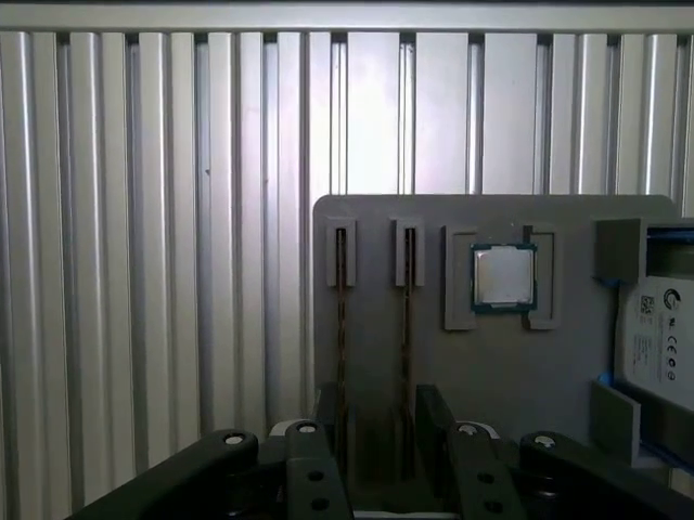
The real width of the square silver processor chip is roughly 3 centimetres.
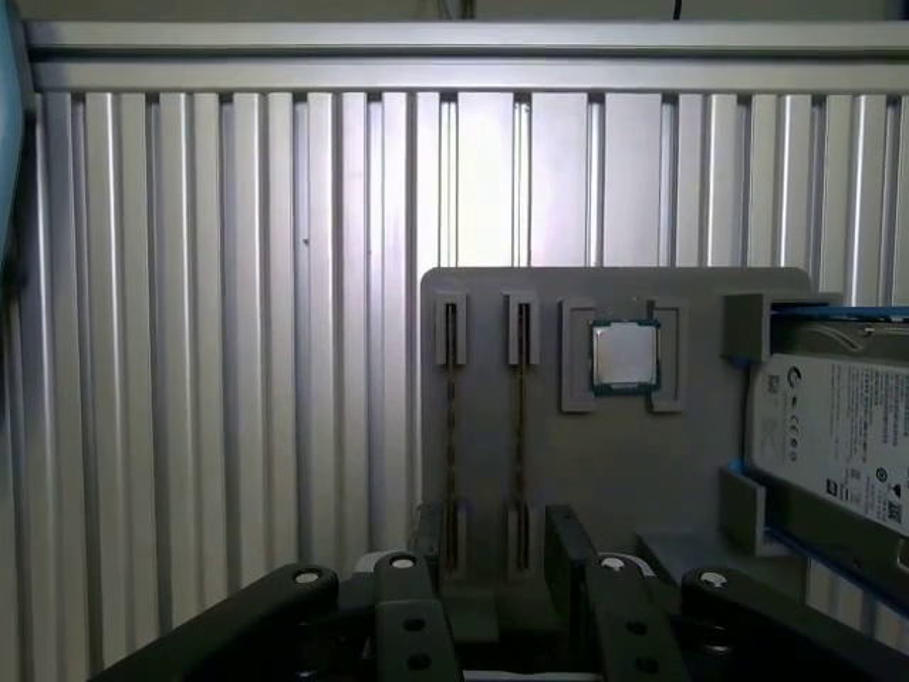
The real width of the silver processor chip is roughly 3 centimetres.
